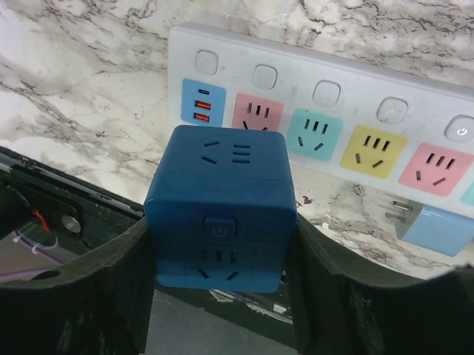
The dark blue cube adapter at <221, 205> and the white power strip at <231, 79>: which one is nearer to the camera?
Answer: dark blue cube adapter
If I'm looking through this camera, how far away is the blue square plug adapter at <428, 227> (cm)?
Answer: 22.0
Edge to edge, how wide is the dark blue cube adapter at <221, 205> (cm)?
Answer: 5.8
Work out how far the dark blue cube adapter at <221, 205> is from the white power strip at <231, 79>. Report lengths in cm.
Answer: 12.1
